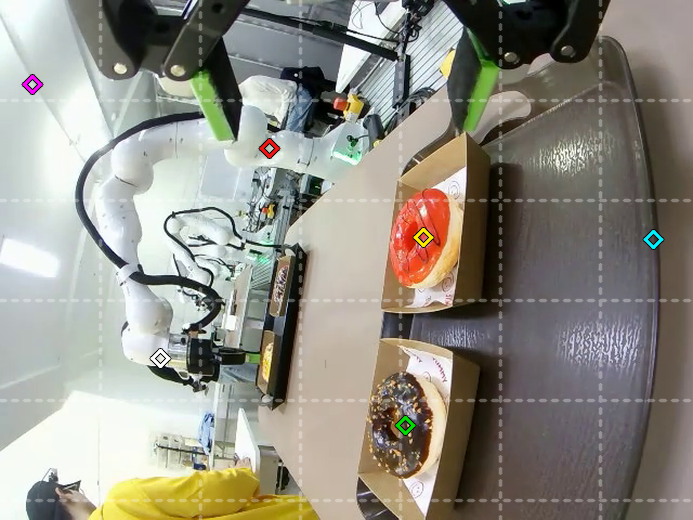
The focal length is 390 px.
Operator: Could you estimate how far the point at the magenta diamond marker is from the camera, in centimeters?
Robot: Around 174.4 cm
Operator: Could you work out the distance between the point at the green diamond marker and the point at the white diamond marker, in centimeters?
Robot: Around 76.2 cm
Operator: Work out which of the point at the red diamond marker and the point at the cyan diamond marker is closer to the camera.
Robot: The point at the cyan diamond marker
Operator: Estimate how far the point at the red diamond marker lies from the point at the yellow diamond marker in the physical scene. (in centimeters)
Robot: Around 82.2 cm
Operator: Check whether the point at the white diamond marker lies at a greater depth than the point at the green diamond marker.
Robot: Yep
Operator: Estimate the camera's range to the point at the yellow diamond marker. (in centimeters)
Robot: Around 33.3 cm
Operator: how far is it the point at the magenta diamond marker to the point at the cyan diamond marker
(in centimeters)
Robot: Around 289.4 cm
